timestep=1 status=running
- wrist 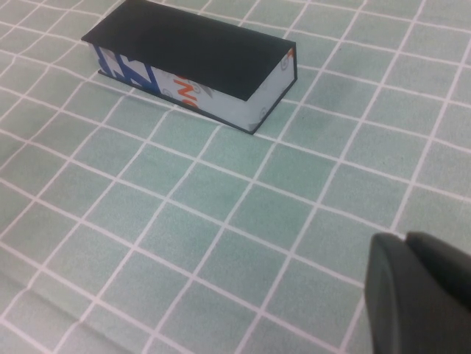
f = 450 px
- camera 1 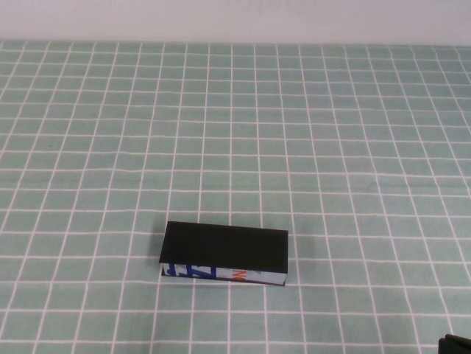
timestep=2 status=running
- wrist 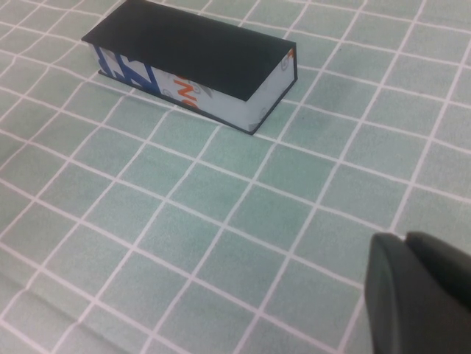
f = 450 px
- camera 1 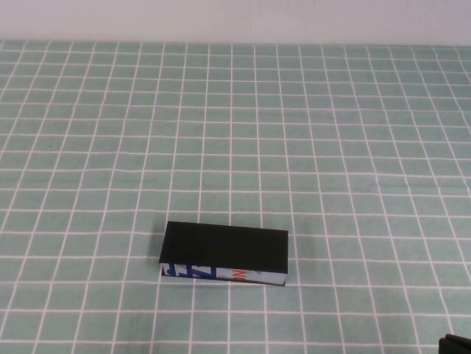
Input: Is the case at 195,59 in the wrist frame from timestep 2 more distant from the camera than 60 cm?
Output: no
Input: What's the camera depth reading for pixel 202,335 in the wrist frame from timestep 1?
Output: 26.3 cm
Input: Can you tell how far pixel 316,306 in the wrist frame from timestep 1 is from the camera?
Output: 26.1 cm
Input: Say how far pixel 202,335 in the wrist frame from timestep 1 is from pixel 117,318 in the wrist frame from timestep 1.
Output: 5.6 cm
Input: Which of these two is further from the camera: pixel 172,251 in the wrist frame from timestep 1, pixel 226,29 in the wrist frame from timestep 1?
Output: pixel 226,29 in the wrist frame from timestep 1
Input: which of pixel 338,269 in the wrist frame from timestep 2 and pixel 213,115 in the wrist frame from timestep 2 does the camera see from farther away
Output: pixel 213,115 in the wrist frame from timestep 2
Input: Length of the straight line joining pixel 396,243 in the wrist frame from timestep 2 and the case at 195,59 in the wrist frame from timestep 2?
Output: 27.9 cm
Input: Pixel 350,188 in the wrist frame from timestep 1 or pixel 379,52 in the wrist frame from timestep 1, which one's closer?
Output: pixel 350,188 in the wrist frame from timestep 1
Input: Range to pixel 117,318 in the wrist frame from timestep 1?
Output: 27.9 cm
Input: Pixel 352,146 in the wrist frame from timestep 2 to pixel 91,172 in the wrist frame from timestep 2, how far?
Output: 19.9 cm
